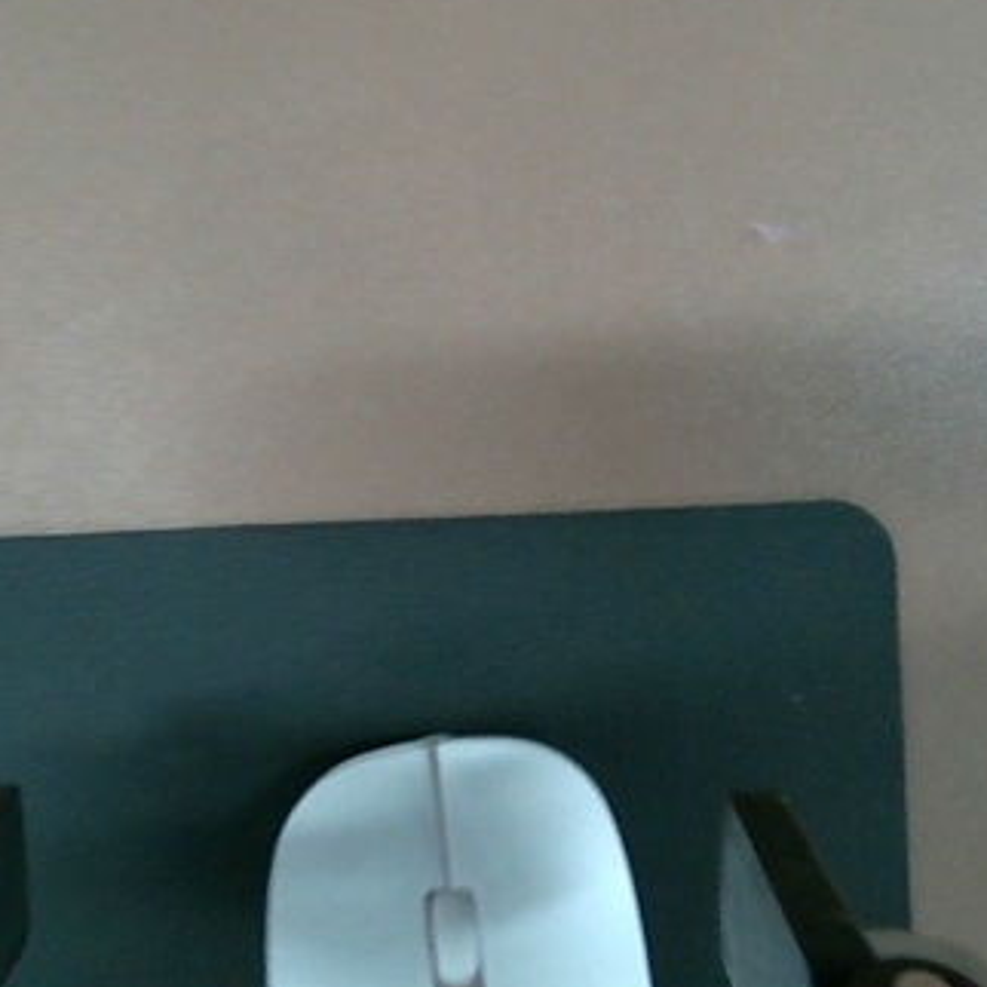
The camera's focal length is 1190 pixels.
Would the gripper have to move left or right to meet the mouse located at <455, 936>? Right
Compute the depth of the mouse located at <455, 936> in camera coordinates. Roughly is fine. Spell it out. Seven inches
